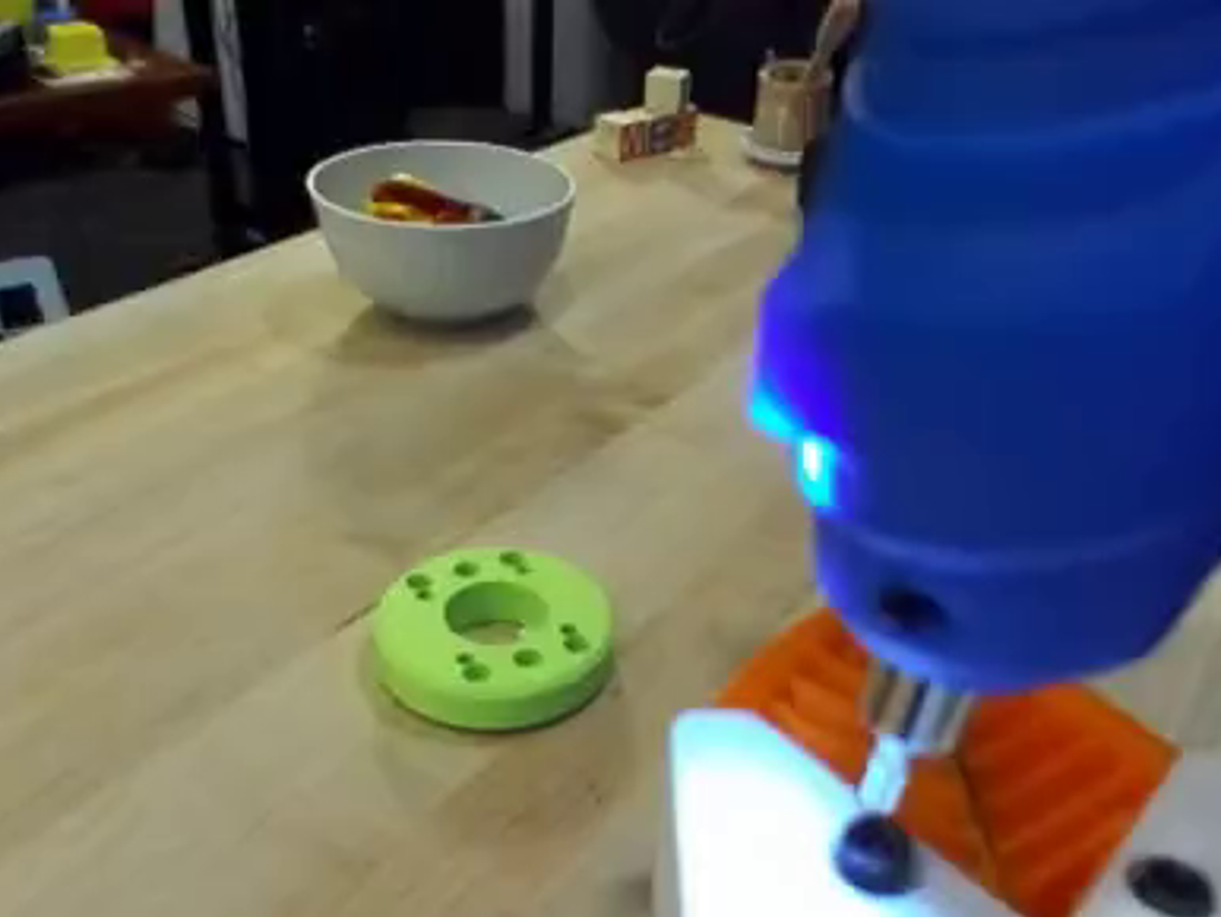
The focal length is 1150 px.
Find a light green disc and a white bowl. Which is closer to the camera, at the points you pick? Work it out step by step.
Light green disc: pixel (495, 633), depth ≈ 43.9 cm
White bowl: pixel (444, 270), depth ≈ 61.4 cm
Compare the depths: 43.9 < 61.4
Closer to the camera: light green disc
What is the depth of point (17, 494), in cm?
50.7
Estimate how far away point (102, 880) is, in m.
0.345
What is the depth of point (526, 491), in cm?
53.1
